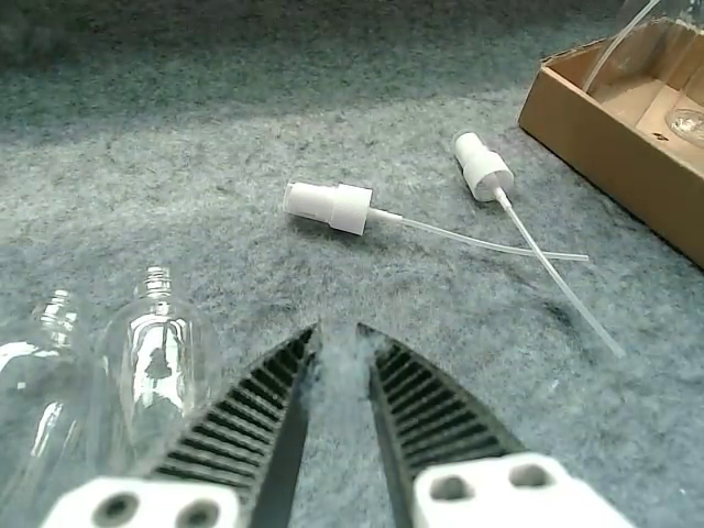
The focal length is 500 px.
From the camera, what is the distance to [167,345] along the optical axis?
200 mm

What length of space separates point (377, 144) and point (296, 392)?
209mm

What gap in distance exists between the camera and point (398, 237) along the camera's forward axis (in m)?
0.250

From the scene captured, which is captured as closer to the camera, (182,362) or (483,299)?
(182,362)

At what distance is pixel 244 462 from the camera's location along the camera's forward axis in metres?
0.086

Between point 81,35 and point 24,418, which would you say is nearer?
point 24,418

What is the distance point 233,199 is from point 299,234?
40mm

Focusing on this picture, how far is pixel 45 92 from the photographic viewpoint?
283 millimetres

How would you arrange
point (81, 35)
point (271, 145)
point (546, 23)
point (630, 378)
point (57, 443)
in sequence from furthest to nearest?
point (546, 23) → point (81, 35) → point (271, 145) → point (630, 378) → point (57, 443)

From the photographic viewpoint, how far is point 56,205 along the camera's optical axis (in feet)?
0.772

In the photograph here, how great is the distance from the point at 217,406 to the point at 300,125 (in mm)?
223

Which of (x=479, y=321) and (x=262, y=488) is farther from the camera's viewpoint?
(x=479, y=321)

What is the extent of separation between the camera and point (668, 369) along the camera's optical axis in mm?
221

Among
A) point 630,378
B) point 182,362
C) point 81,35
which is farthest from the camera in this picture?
point 81,35

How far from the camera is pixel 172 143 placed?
271 mm

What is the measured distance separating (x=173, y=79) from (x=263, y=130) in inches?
2.77

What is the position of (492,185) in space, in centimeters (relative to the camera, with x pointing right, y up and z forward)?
(7.4, 4.0, 26.3)

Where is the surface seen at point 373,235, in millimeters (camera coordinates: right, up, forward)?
(10, 13, 248)

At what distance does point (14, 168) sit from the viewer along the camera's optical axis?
0.807 ft

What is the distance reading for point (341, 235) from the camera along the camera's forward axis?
0.806 feet

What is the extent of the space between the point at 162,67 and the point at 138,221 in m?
0.127

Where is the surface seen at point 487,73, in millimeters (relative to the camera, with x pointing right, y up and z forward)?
(96, 134, 354)

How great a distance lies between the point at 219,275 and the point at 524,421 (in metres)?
0.142
